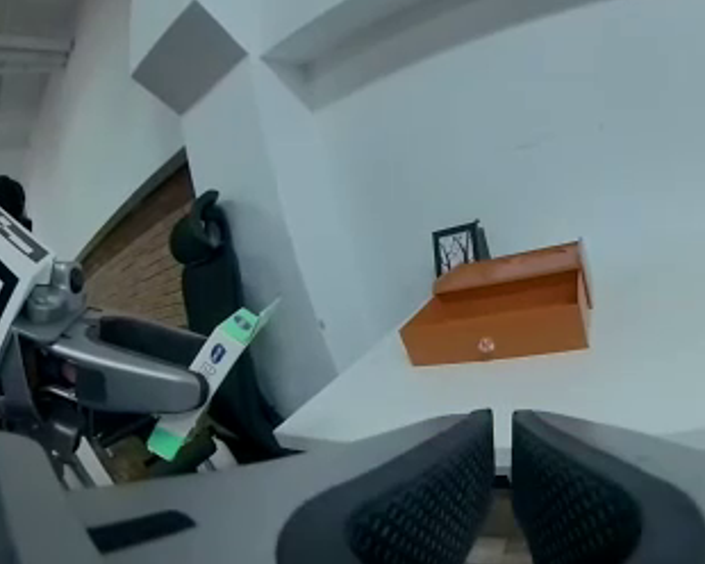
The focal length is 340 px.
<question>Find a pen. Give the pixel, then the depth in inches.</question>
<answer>I don't see any pen in this image.</answer>
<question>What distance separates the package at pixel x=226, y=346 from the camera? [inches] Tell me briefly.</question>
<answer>Approximately 10.9 inches.</answer>
